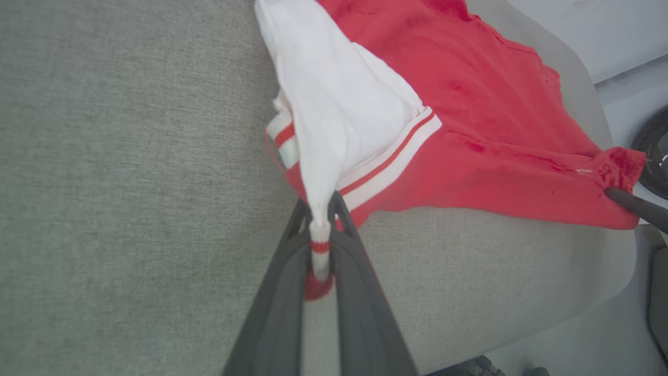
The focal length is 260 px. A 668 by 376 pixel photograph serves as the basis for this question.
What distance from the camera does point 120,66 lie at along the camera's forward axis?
0.139 m

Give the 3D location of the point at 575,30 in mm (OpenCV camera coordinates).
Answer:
(682, -415, 680)

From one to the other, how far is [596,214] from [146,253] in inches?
16.64

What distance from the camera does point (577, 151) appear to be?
0.306 meters

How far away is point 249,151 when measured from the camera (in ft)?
0.524

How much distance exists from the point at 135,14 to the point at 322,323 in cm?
22.5

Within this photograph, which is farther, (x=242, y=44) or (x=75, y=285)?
(x=242, y=44)

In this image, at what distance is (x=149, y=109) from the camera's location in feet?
0.461

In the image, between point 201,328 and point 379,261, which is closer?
point 201,328

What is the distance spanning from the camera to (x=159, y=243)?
134 millimetres

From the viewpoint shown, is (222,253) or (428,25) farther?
(428,25)

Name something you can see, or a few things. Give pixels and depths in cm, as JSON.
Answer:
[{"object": "fabric", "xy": [320, 245], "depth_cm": 7.8}]

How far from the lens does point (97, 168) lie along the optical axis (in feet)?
0.414

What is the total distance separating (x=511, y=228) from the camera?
0.849 ft

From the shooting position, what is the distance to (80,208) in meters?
0.121

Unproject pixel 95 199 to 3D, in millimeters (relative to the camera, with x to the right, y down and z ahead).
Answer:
(-119, 11, 124)

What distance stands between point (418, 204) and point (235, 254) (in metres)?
0.140

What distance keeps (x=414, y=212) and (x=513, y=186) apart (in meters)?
0.119
